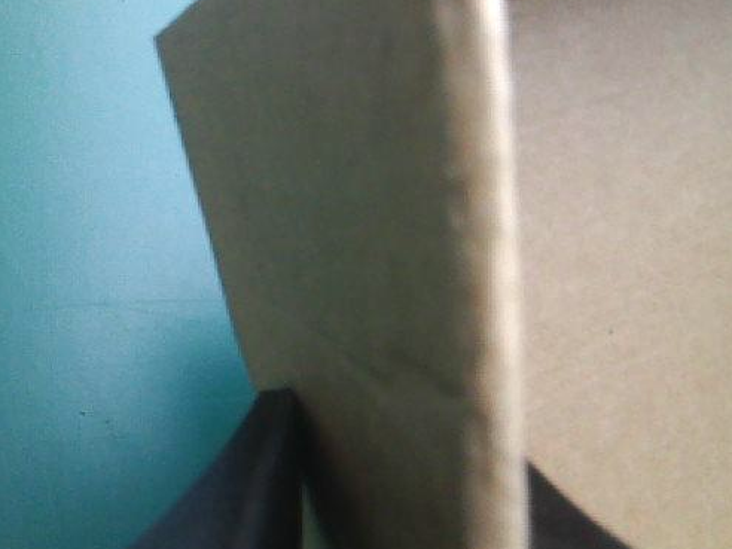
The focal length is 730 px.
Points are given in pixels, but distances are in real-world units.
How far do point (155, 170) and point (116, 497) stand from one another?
0.13 m

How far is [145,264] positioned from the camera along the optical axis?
29.1 cm

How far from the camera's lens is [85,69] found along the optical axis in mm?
306

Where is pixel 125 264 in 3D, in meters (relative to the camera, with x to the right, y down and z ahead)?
(-0.095, -0.004, 0.290)

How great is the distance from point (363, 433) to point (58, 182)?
0.24m

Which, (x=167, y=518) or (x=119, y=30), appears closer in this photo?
(x=167, y=518)

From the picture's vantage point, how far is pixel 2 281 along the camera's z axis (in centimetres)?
27.9

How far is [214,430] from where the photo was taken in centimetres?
28.5

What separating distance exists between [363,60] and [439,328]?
0.086ft

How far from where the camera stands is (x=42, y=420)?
26.8cm

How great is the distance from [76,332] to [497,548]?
24.0cm

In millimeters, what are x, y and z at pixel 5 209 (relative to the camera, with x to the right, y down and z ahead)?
(-140, -26, 286)

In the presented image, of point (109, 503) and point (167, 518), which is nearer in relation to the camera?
point (167, 518)

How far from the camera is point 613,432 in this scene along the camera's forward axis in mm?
212

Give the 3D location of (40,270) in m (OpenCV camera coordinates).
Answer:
(-0.125, -0.002, 0.283)

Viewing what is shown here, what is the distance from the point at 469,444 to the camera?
2.73 inches

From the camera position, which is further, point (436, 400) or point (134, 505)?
point (134, 505)

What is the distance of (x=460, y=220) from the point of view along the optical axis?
6.2cm

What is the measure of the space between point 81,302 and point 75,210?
3.8 cm

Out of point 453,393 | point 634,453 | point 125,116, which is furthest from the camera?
point 125,116

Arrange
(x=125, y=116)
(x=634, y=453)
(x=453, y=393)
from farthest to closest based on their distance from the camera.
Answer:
1. (x=125, y=116)
2. (x=634, y=453)
3. (x=453, y=393)

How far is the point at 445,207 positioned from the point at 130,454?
24.1 cm

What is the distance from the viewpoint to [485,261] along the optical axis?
62 mm
